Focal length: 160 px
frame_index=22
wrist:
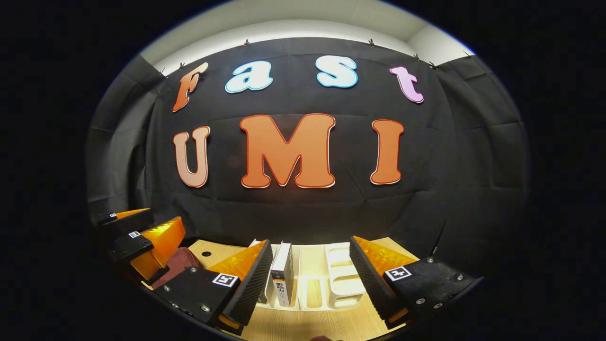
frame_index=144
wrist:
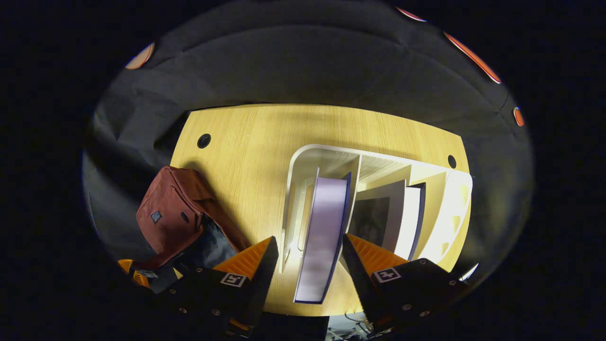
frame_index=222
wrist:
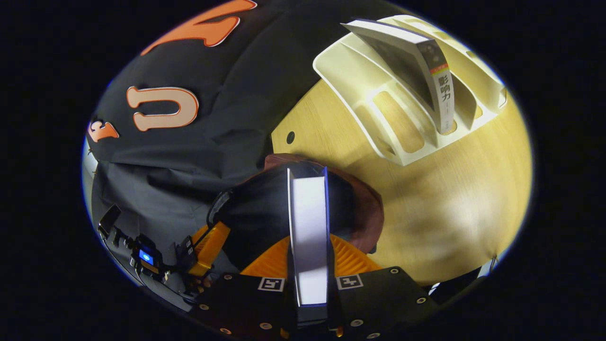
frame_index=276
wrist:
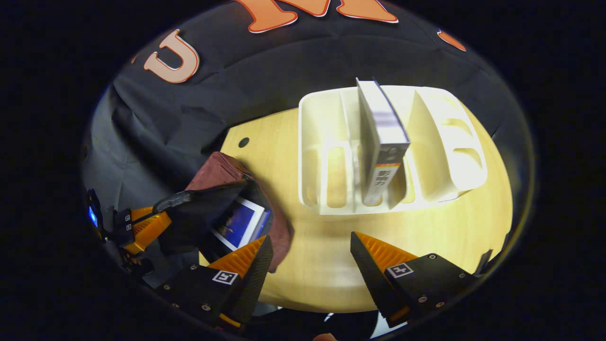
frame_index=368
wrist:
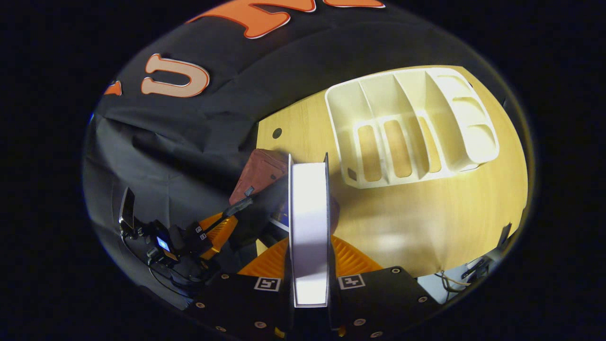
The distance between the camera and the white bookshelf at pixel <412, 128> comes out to 32 cm.
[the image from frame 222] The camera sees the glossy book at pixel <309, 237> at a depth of 12 cm.
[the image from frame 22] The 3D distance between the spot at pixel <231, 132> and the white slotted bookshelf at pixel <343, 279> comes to 72 cm.
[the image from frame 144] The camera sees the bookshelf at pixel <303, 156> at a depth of 19 cm.
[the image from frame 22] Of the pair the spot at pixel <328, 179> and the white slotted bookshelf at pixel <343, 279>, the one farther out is the spot at pixel <328, 179>.
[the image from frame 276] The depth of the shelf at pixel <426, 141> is 23 cm.
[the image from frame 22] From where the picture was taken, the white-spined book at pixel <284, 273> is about 28 cm away.
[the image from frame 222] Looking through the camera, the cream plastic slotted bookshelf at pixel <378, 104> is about 29 cm away.
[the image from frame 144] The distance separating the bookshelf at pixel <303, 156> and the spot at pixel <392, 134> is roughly 34 cm.
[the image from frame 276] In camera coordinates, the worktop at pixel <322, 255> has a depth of 30 cm.
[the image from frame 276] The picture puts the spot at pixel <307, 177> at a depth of 28 cm.
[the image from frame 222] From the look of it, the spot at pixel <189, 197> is 57 cm from the camera.
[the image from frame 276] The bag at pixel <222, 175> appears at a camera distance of 38 cm.
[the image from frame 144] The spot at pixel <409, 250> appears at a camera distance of 11 cm.
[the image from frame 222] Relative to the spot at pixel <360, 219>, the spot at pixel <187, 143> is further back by 26 cm.
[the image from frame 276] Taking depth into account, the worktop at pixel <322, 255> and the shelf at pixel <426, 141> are 36 cm apart.
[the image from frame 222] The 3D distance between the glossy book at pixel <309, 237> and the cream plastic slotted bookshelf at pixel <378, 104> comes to 35 cm.
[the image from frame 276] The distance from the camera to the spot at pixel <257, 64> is 32 cm.
